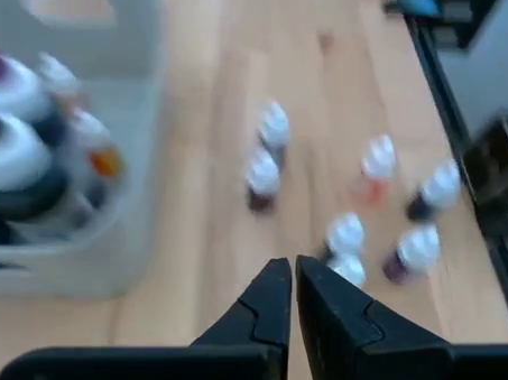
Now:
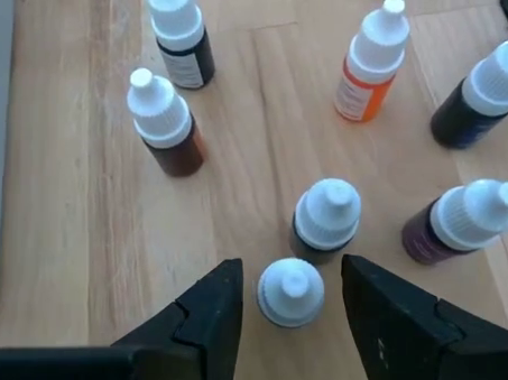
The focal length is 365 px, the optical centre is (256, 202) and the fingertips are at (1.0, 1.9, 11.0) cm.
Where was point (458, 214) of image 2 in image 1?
[410, 245]
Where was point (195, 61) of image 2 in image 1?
[278, 156]
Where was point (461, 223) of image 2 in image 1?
[411, 250]
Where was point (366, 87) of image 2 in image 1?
[370, 182]
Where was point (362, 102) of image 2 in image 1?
[367, 192]
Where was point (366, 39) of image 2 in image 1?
[370, 155]
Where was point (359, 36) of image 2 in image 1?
[367, 153]
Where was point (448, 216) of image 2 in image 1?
[405, 247]
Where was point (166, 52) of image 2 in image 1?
[265, 146]
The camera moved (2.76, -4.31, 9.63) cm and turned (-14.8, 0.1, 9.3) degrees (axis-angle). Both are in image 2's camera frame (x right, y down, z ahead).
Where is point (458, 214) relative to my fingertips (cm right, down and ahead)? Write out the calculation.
Match in image 1: (410, 245)
Lens distortion: small
Corrected for the turn = (410, 245) rotated by (14.8, -0.1, -9.3) degrees = (408, 125)
Shift in y = 125 − 214 = -89 px
Pixels from centre = 125 − 202 = -77 px
Depth = (focal length × move down − pixels from centre × move ahead) / shift = (365 × (-4.31) − (-77) × 9.63) / (-89) = (-1573.15 − (-741.51)) / (-89) = -831.64 / (-89) = 9.3 cm
Right of the camera = (x − centre x) × depth / focal length = (458 − 256) × 9.3 / 365 = 5.1 cm
Down from the camera = (y − centre y) × depth / focal length = (214 − 202) × 9.3 / 365 = 0.3 cm
Offset = (right, down, depth) − fingertips = (5.1, 0.3, 9.3) − (1.0, 1.9, 11.0) = (4.1, -1.6, -1.7) cm
Would closing now pinch that exact spot? no
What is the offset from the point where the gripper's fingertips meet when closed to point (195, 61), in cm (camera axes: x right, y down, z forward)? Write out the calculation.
Match in image 1: (278, 156)
Lens distortion: small
Corrected for the turn = (278, 156) rotated by (14.8, -0.1, -9.3) degrees = (263, 52)
Shift in x = 263 − 195 = 68 px
Pixels from centre = 263 − 256 = 7 px
Depth = (focal length × move right − pixels from centre × move ahead) / shift = (365 × 2.76 − 7 × 9.63) / 68 = (1007.4 − 67.41) / 68 = 939.99 / 68 = 13.8 cm
Right of the camera = (x − centre x) × depth / focal length = (195 − 256) × 13.8 / 365 = -2.3 cm
Down from the camera = (y − centre y) × depth / focal length = (61 − 202) × 13.8 / 365 = -5.3 cm
Offset = (right, down, depth) − fingertips = (-2.3, -5.3, 13.8) − (1.0, 1.9, 11.0) = (-3.3, -7.2, 2.8) cm
Would closing now pinch that exact spot? no
